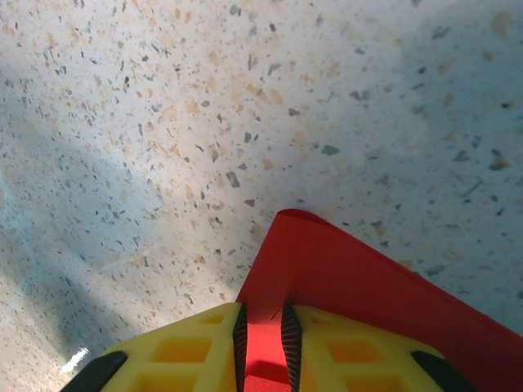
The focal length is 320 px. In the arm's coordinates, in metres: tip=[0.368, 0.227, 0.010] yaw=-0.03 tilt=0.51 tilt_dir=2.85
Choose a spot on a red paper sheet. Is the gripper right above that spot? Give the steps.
Red paper sheet: pixel (309, 263)
Spot straight below the gripper: (270, 314)
Offset right in the image ≈ 0.011 m
Offset up in the image ≈ 0.020 m
Image right, in the arm's axes = (cos(yaw), sin(yaw)) = (cos(-0.03), sin(-0.03)) = (1.000, -0.030)
Image up, in the arm's axes = (-sin(yaw), cos(yaw)) = (0.030, 1.000)
Move = offset right * image right + offset up * image up = 0.011 * (1.000, -0.030) + 0.020 * (0.030, 1.000) = (0.012, 0.020) m
New position = tip + move = (0.368, 0.227) + (0.012, 0.020) = (0.380, 0.247) m
Distance to move = sqrt(0.012^2 + 0.020^2) = 0.023 m
Lined up (within 0.02 m)? 0.023 >= 0.02, so no
